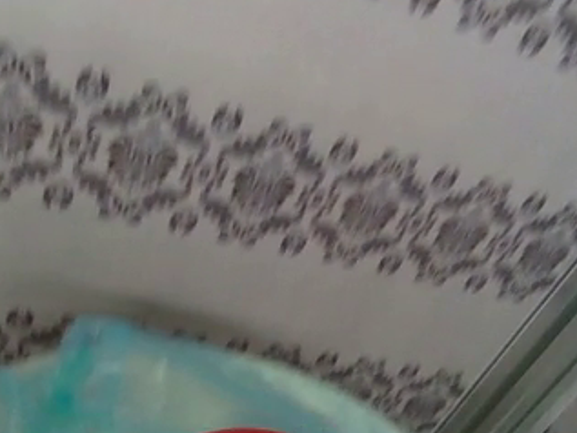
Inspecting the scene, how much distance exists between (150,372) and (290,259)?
0.415ft

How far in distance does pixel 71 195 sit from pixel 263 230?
9.4 cm

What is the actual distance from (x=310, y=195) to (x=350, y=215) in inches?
1.06

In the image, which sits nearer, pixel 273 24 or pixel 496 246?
pixel 273 24

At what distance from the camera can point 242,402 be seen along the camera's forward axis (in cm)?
28.9

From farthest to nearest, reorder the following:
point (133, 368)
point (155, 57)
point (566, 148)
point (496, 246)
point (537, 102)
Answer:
point (496, 246), point (566, 148), point (537, 102), point (155, 57), point (133, 368)

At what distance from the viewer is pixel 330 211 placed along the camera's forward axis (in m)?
0.36

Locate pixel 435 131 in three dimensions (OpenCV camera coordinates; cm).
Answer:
(6.9, -4.0, 34.6)

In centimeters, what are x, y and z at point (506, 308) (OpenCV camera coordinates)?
(13.1, 5.5, 43.8)

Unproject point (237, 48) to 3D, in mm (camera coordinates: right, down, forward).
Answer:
(-21, -69, 294)

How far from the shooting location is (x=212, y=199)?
335 millimetres

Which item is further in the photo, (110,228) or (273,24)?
(110,228)

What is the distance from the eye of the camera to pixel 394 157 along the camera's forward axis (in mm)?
348

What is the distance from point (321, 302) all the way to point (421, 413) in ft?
0.47

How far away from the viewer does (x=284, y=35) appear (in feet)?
0.97

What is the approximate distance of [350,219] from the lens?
36.5 centimetres

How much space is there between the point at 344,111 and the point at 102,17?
11.5 cm

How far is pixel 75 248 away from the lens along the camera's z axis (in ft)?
1.09

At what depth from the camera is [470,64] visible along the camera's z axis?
32.8 cm

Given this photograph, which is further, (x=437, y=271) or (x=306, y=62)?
(x=437, y=271)

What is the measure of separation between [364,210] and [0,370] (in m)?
0.20

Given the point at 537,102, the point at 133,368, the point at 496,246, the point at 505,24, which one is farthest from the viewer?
the point at 496,246

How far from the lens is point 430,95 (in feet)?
1.09
